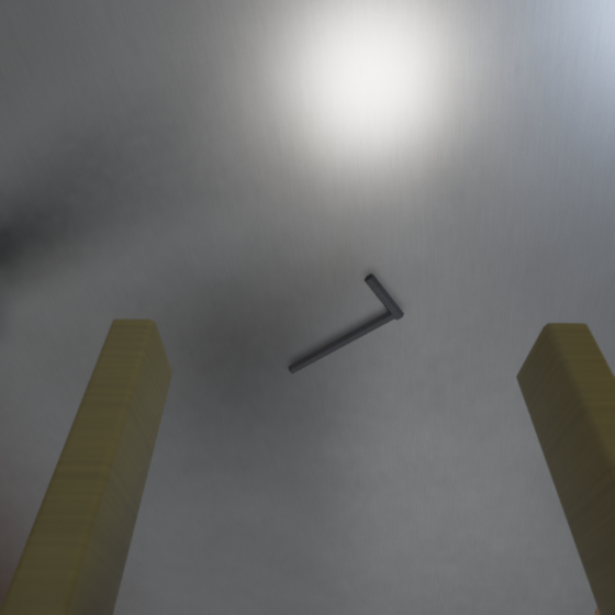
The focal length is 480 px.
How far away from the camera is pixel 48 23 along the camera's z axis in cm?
17.0

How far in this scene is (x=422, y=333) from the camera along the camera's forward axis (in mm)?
220

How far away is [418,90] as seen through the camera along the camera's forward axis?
0.544 ft

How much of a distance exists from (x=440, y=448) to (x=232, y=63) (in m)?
0.210

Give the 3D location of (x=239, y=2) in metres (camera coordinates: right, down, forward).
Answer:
(-0.022, -0.101, 0.159)

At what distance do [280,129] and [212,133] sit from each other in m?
0.027

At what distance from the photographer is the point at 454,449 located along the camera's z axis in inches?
10.13

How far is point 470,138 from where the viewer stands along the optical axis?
0.172 metres

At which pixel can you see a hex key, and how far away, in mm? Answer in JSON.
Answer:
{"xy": [359, 331], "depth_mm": 219}

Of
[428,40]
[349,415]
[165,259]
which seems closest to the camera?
[428,40]

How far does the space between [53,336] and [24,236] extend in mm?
57

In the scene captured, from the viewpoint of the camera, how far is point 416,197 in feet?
0.611

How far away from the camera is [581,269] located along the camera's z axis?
193 mm

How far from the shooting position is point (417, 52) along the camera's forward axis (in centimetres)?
16.0

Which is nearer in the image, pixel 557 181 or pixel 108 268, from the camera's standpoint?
pixel 557 181

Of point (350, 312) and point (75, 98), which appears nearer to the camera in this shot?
point (75, 98)

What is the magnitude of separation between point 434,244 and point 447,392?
8.1 centimetres

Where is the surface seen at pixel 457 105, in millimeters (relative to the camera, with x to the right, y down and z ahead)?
(52, -70, 167)
